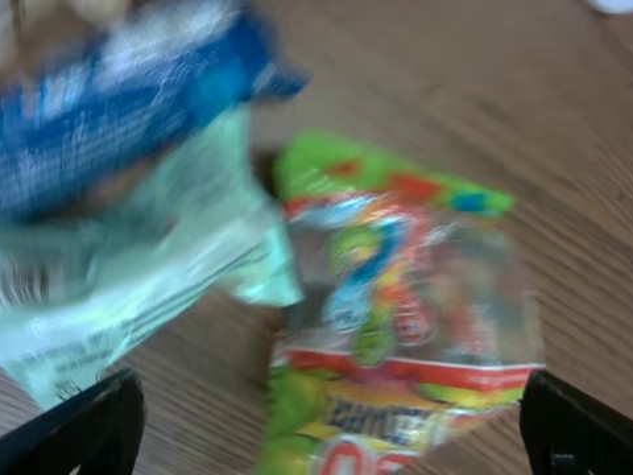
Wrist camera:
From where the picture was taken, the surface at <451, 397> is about 0.168 meters away.
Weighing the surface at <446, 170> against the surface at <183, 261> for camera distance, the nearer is the surface at <183, 261>.
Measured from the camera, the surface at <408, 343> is 0.174 meters away.
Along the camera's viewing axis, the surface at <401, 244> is 0.179 meters out.
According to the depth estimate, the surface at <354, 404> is 0.171 meters from the camera.
